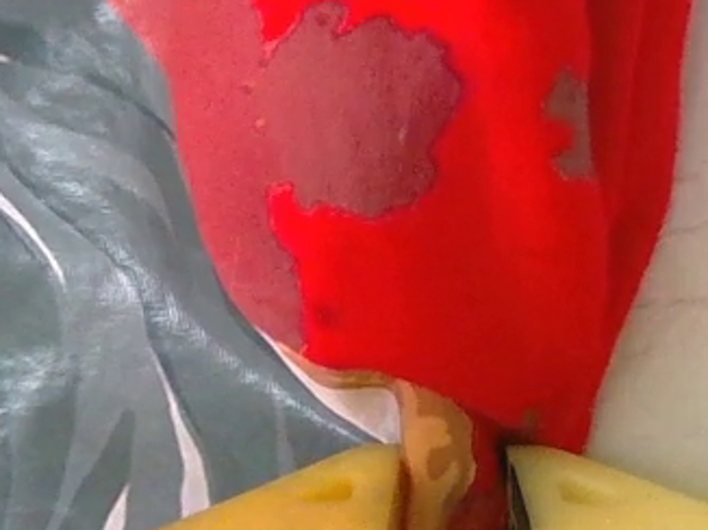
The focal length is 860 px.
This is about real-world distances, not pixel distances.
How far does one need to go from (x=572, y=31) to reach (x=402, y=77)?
0.013 m

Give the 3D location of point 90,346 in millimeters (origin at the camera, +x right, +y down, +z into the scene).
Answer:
(-29, 9, 101)

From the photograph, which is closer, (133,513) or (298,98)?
(298,98)

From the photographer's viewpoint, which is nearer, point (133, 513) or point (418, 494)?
point (418, 494)

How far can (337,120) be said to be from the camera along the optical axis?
6.7cm

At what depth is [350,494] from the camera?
0.081 metres

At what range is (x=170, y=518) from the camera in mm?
104

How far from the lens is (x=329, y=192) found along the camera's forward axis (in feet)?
0.231

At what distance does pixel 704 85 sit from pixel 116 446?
0.245ft

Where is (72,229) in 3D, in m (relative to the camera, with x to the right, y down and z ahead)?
(-0.030, -0.004, 0.097)

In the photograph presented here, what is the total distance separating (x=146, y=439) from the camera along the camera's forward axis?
10.0 cm

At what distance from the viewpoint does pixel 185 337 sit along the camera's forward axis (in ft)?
0.309

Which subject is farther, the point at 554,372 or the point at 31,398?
the point at 31,398

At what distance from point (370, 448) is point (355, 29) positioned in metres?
0.045

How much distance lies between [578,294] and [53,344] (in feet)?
0.206

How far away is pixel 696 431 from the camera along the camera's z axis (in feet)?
0.269

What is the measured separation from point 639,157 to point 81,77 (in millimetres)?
56

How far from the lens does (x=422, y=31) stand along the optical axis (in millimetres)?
61

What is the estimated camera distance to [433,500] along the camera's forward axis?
0.080 metres

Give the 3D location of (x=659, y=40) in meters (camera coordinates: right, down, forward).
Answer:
(0.024, -0.018, 0.064)

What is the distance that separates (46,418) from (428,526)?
50mm
